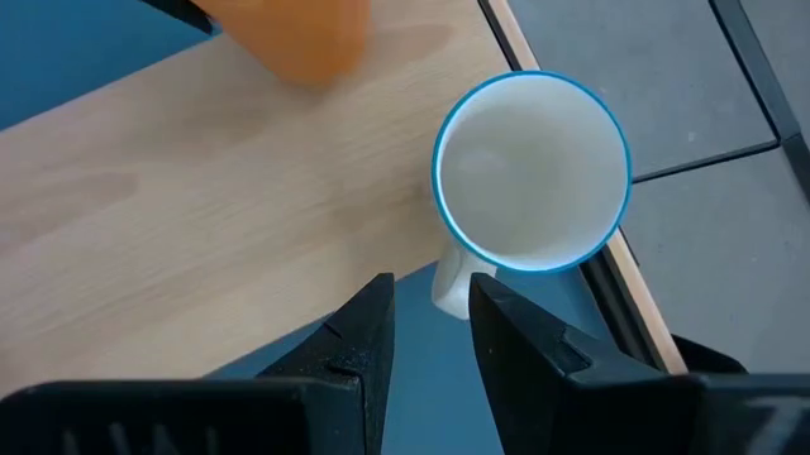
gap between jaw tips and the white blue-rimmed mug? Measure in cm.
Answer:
11.2 centimeters.
